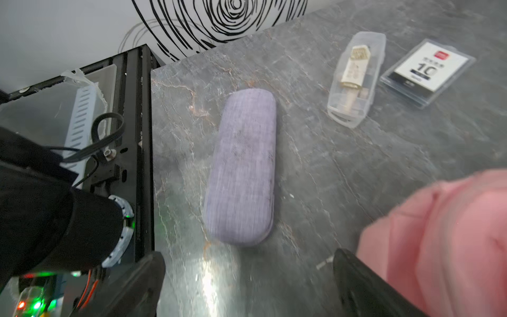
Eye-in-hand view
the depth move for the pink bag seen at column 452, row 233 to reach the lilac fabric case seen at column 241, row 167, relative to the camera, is farther
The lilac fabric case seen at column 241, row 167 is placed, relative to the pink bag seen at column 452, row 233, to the left in this shot.
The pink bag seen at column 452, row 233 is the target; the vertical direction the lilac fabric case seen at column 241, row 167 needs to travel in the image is down.
